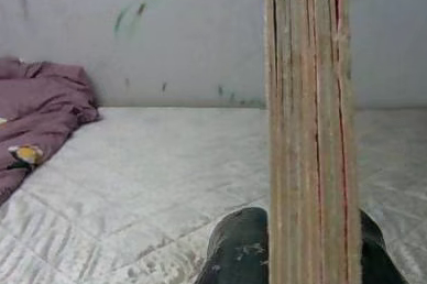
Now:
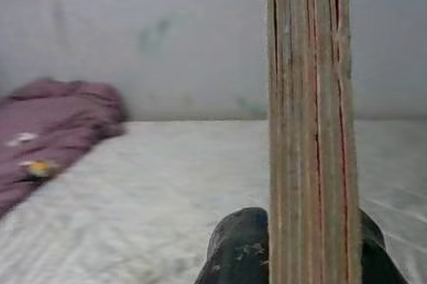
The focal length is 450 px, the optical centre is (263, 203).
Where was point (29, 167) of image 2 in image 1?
[17, 153]
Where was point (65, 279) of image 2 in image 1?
[104, 264]
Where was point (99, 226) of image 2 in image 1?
[118, 211]
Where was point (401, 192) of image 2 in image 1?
[397, 174]
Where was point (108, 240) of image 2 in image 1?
[134, 225]
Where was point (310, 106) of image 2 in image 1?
moved
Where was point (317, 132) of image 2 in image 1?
moved
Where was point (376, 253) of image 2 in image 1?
on the gripper
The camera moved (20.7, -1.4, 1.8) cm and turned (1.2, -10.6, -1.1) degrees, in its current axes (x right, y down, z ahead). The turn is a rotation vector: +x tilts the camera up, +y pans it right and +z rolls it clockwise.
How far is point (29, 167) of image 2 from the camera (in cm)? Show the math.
Match in image 1: (17, 153)
Lens distortion: small
Without the rotation = (17, 153) rotated by (-1.2, 10.6, 1.1) degrees = (117, 162)
Shift in x = 117 - 29 = 88 px
Pixels from centre = 117 - 263 = -146 px
Depth = (focal length × move right - pixels from centre × move ahead) / shift = (450 × 20.7 - (-146) × 1.8) / 88 = (9315 - (-262.8)) / 88 = 9577.8 / 88 = 108.8 cm
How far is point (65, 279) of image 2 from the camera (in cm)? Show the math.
Match in image 1: (104, 264)
Lens distortion: small
Without the rotation = (104, 264) rotated by (-1.2, 10.6, 1.1) degrees = (191, 268)
Shift in x = 191 - 65 = 126 px
Pixels from centre = 191 - 263 = -72 px
Depth = (focal length × move right - pixels from centre × move ahead) / shift = (450 × 20.7 - (-72) × 1.8) / 126 = (9315 - (-129.6)) / 126 = 9444.6 / 126 = 75.0 cm
